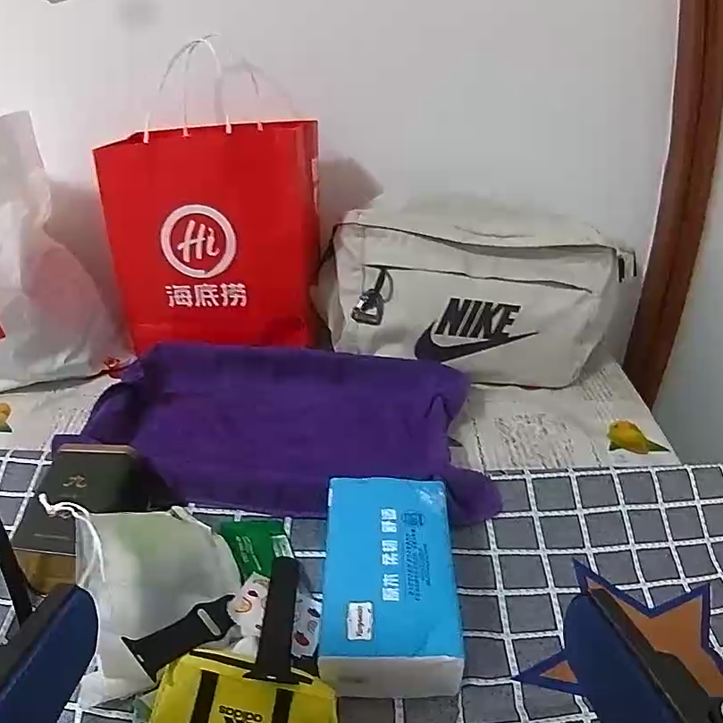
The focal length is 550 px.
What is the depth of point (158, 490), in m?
0.461
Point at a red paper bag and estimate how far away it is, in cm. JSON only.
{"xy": [213, 226], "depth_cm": 54.7}
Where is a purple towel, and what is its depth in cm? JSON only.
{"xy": [242, 427], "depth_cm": 55.0}
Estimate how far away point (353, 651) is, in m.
0.302
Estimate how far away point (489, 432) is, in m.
0.553
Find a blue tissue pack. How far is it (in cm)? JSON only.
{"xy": [391, 634], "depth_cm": 30.8}
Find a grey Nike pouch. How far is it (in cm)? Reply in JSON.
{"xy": [506, 294], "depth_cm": 56.8}
